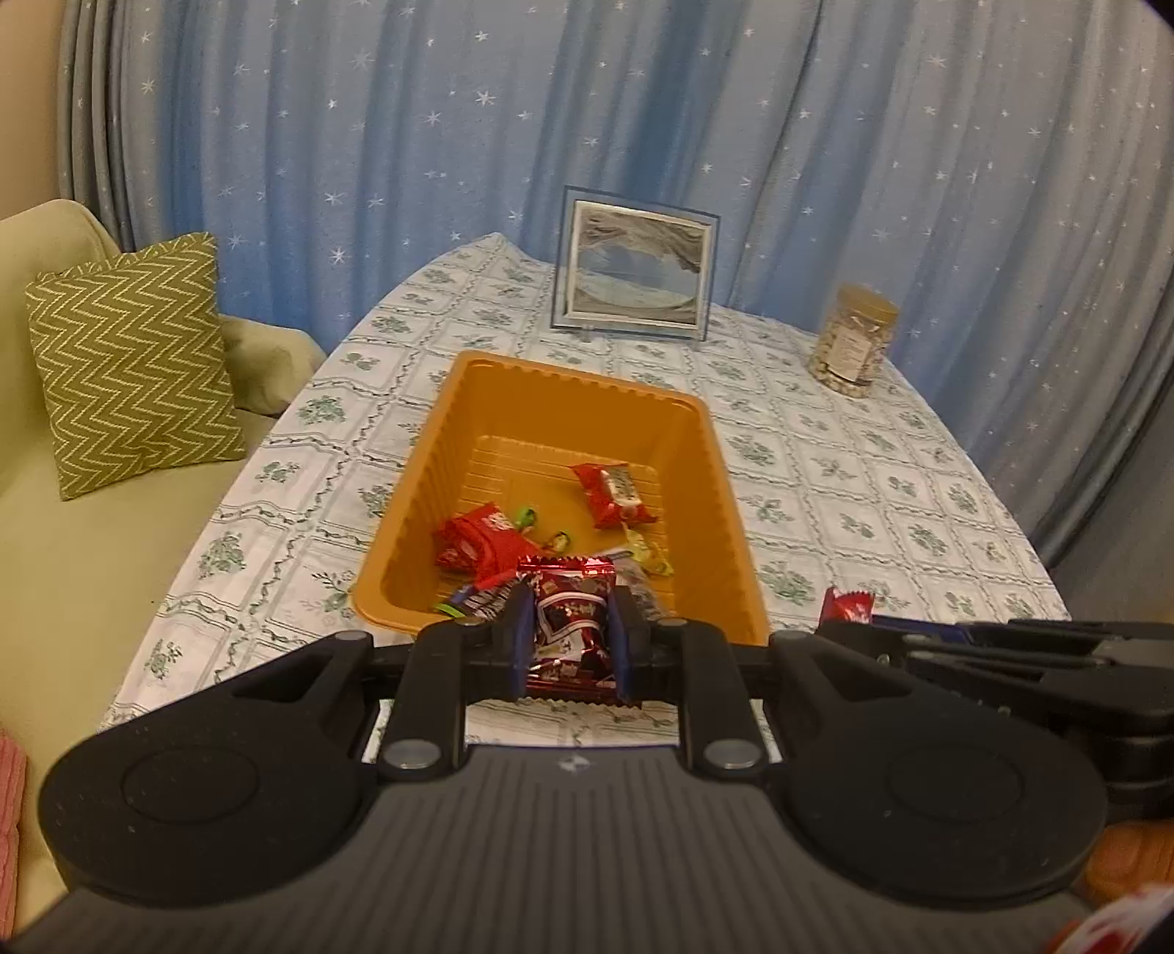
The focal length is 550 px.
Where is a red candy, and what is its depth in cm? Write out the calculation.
Location: (613, 498)
Opposite edges: (588, 504), (634, 485)
Apparent size = √((634 − 588)² + (504 − 485)²) = 50 px
True size ≈ 3.7 cm
Depth = focal length × true size / apparent size = 550 × 3.7 / 50 = 40.7 cm
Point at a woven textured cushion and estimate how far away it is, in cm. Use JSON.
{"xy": [128, 346], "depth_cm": 65.2}
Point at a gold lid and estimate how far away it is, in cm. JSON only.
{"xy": [858, 299], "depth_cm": 65.7}
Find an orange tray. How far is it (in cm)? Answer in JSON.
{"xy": [507, 428], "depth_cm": 46.5}
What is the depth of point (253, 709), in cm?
6.2
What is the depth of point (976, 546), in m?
0.485
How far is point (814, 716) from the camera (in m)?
0.067
